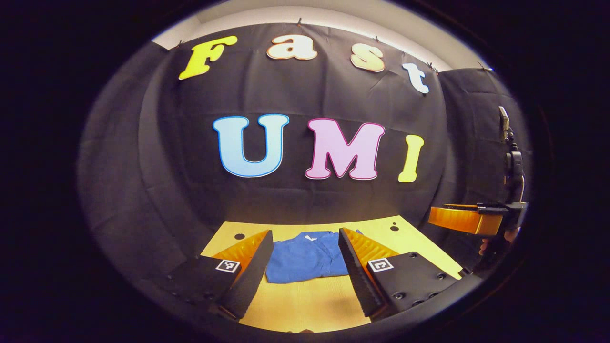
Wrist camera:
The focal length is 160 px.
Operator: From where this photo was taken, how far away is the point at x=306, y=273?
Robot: 44.2cm
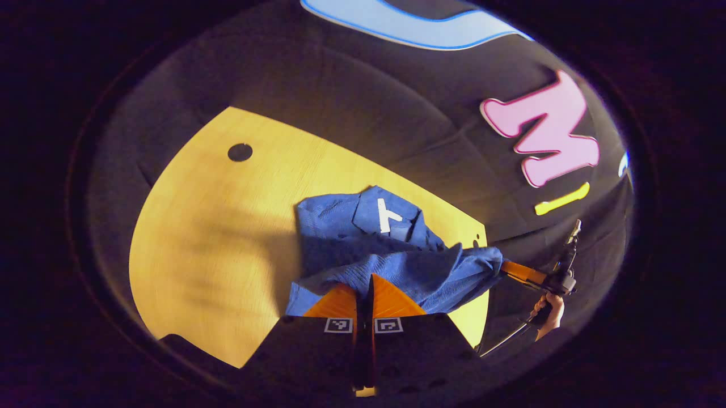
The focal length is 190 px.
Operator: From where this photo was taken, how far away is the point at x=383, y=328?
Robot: 6.7cm
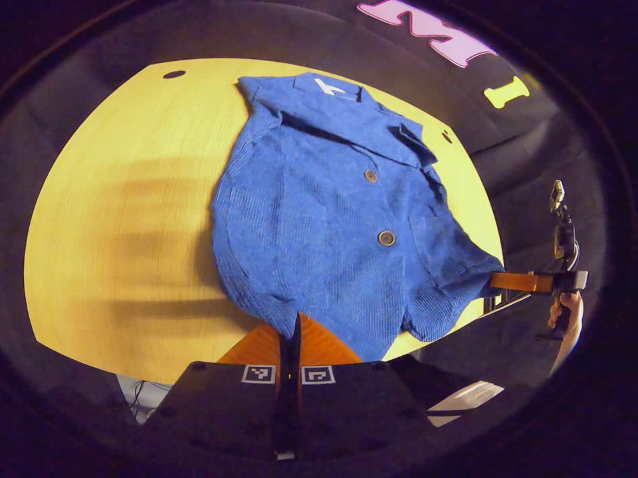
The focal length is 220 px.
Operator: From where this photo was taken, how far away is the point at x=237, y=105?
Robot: 26.6cm
